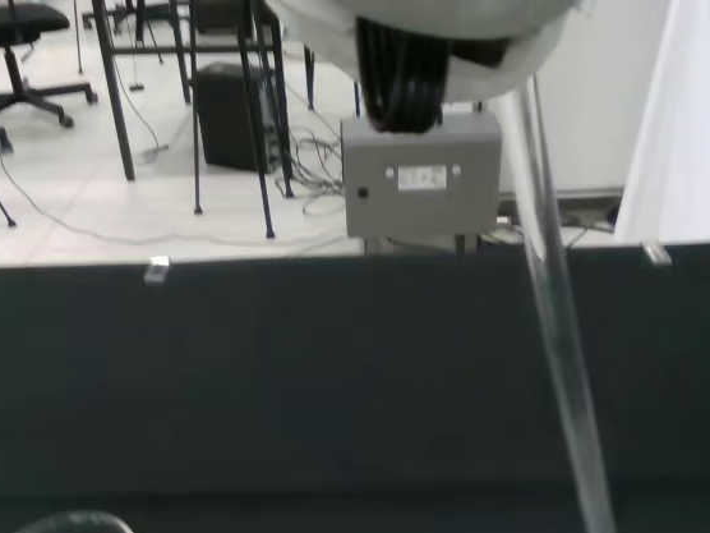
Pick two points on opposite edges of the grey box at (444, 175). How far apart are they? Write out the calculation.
Physical span ≈ 43.3 cm
Endpoints: (345, 180), (498, 173)
Span in pixels = √((498 − 345)² + (180 − 173)²) = 153 px
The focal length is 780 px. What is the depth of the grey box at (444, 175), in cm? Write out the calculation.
Distance from the camera = focal length × physical span / span in pixels = 780 × 43.3 / 153 = 220.7 cm
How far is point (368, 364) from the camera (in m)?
0.630
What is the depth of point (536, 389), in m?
0.597
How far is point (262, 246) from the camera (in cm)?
249.1
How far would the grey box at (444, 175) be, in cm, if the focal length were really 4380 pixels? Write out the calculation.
Distance from the camera = focal length × physical span / span in pixels = 4380 × 43.3 / 153 = 1239.6 cm
